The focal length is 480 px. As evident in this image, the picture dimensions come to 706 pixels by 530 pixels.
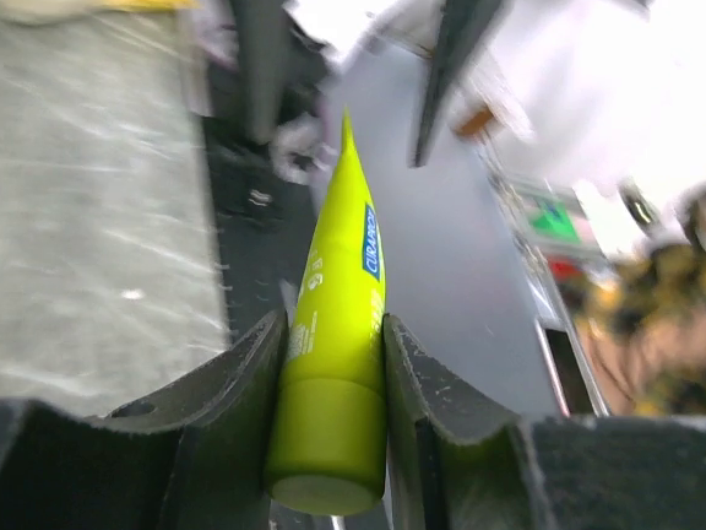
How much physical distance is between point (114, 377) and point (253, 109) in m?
0.254

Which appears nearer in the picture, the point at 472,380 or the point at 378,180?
the point at 472,380

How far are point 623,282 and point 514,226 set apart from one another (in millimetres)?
362

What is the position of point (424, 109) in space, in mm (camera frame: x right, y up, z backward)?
(25, 54, -166)

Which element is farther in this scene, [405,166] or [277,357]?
[405,166]

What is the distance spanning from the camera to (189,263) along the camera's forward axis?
1.373ft

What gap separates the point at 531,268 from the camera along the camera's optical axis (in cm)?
76.3

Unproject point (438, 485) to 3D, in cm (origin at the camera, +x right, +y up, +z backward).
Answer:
(1.0, -2.5, -5.5)

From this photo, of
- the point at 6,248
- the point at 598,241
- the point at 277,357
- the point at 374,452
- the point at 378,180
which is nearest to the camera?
the point at 374,452

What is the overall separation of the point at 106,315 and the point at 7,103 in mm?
195

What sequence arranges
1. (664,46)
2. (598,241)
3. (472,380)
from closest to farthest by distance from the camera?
(472,380)
(598,241)
(664,46)

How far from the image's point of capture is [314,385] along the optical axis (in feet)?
0.359

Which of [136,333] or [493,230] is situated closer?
[136,333]

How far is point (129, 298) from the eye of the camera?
37.5 centimetres

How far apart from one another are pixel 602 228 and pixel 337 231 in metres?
0.948

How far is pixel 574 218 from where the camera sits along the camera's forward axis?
93.3cm

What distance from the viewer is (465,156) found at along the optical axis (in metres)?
0.800

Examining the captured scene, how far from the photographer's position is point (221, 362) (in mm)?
101

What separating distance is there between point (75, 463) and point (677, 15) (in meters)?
1.411

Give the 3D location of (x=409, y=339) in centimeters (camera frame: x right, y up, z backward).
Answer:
(1.4, -1.8, -12.0)

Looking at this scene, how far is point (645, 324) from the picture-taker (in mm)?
933

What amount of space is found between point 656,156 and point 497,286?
4.183 feet

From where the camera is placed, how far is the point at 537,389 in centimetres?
63.4
